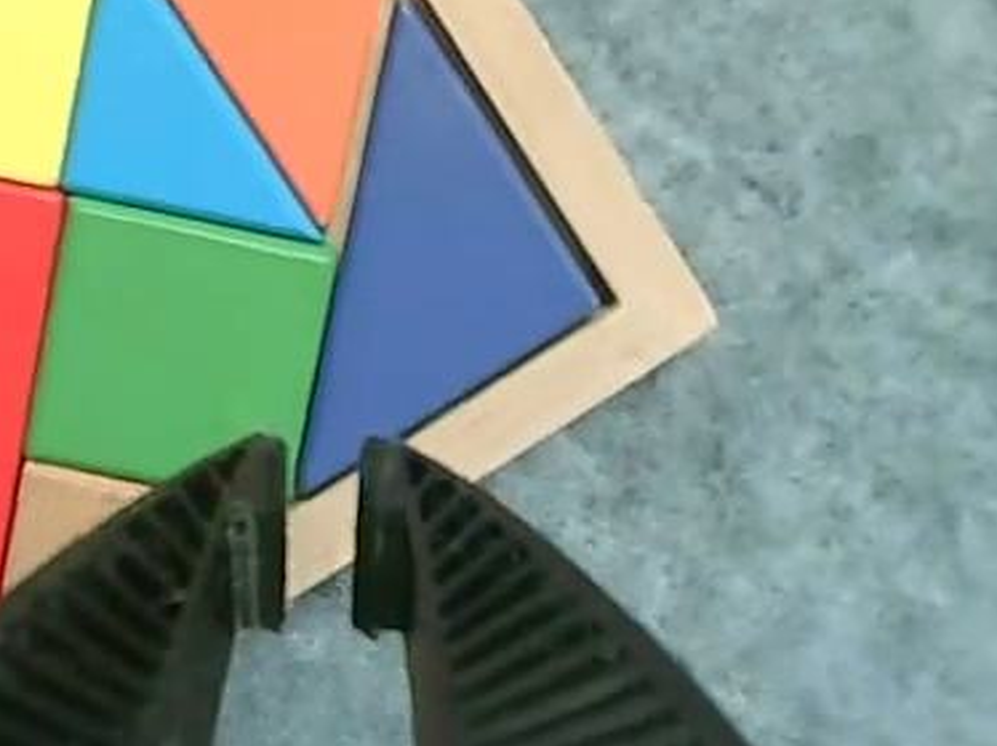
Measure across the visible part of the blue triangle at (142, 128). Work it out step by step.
Real size ≈ 2.3 cm
Edges: (61, 182), (218, 80)
Size in pixels = √((218 - 61)² + (182 - 80)²) = 187 px
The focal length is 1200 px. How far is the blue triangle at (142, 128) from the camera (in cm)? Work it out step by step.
Distance = focal length · real size / size in pixels = 1200 · 2.3 / 187 = 14.8 cm
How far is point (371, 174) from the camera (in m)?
0.153
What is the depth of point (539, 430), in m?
0.157
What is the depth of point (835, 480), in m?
0.166
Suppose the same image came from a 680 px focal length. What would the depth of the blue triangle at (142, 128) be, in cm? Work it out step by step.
Distance = focal length · real size / size in pixels = 680 · 2.3 / 187 = 8.4 cm
